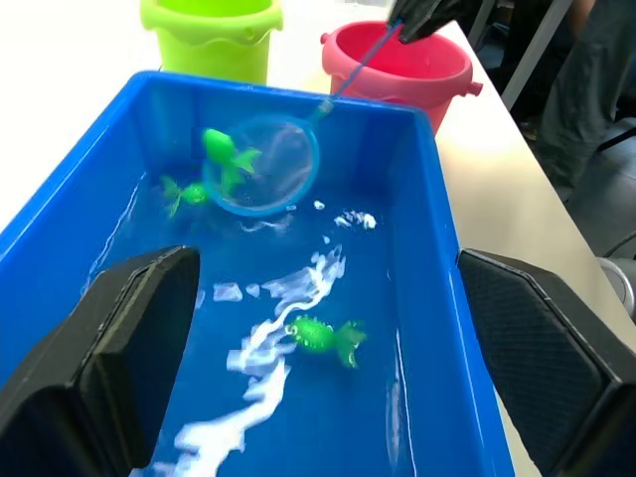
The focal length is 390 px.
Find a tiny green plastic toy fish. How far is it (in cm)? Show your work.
Pixel: (316, 337)
Opposite edges: (291, 325), (357, 346)
Size in the image = sqrt((357 - 291)**2 + (346 - 325)**2) = 69 px
Real size ~ 3.3 cm
Distance from the camera = focal length * real size / size in the image = 390 * 3.3 / 69 = 18.7 cm
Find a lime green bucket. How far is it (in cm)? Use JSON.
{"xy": [217, 39], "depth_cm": 27.3}
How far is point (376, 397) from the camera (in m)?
0.173
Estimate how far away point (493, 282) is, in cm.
8.2
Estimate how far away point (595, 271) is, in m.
0.274
